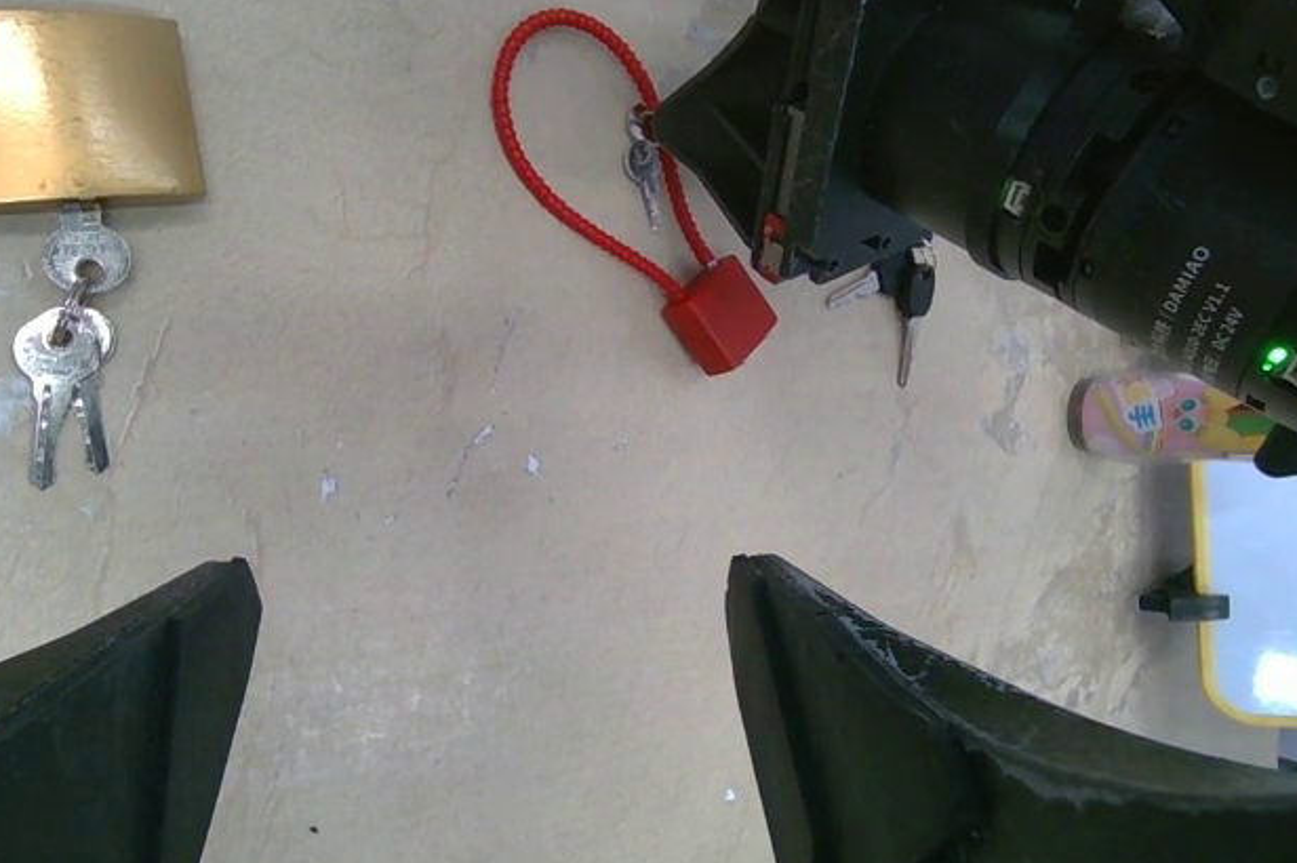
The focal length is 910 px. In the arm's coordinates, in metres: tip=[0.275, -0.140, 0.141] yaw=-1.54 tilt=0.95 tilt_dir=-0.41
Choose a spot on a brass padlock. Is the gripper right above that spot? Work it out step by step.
Brass padlock: at (60, 83)
Spot straight below the gripper: (276, 504)
Gap right in the image ≈ -0.058 m
Gap up in the image ≈ 0.105 m
Image right, in the arm's axes = (cos(yaw), sin(yaw)) = (cos(-1.54), sin(-1.54)) = (0.031, -1.000)
Image up, in the arm's axes = (-sin(yaw), cos(yaw)) = (1.000, 0.031)
Move = gap right × image right + gap up × image up = -0.058 × (0.031, -1.000) + 0.105 × (1.000, 0.031) = (0.103, 0.061) m
Target = tip + move = (0.275, -0.140) + (0.103, 0.061) = (0.378, -0.079) m
Length of the move = √(0.103² + 0.061²) = 0.120 m
Lined up (within 0.02 m)? 0.120 ≥ 0.02, so no
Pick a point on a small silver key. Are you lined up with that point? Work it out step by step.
Small silver key: at (85, 247)
Spot straight below the gripper: (276, 504)
Gap right in the image ≈ -0.051 m
Gap up in the image ≈ 0.068 m
Image right, in the arm's axes = (cos(yaw), sin(yaw)) = (cos(-1.54), sin(-1.54)) = (0.031, -1.000)
Image up, in the arm's axes = (-sin(yaw), cos(yaw)) = (1.000, 0.031)
Move = gap right × image right + gap up × image up = -0.051 × (0.031, -1.000) + 0.068 × (1.000, 0.031) = (0.066, 0.053) m
Target = tip + move = (0.275, -0.140) + (0.066, 0.053) = (0.341, -0.087) m
Length of the move = √(0.066² + 0.053²) = 0.085 m
Lined up (within 0.02 m)? 0.085 ≥ 0.02, so no
